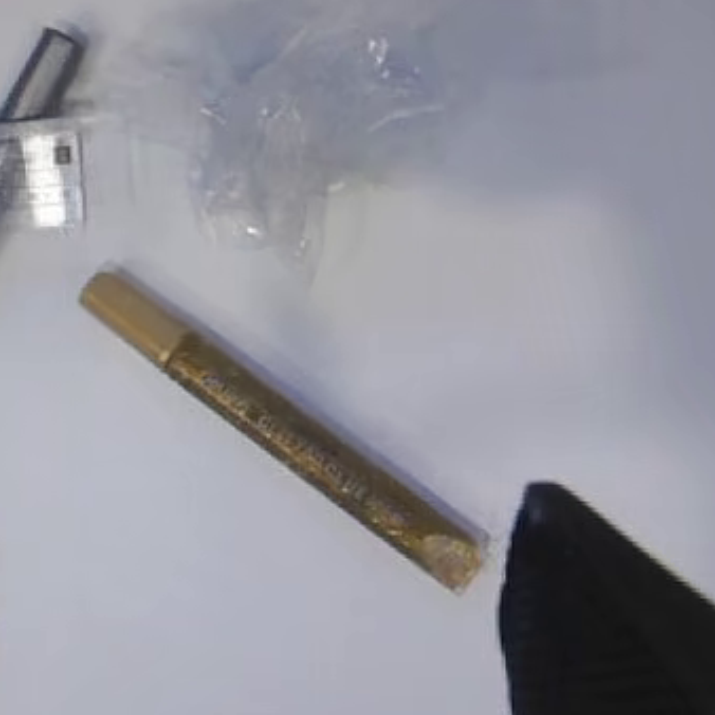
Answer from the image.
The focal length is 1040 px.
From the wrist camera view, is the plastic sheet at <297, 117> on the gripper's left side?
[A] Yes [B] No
B
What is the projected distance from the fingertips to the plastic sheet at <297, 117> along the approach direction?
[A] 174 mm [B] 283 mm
A
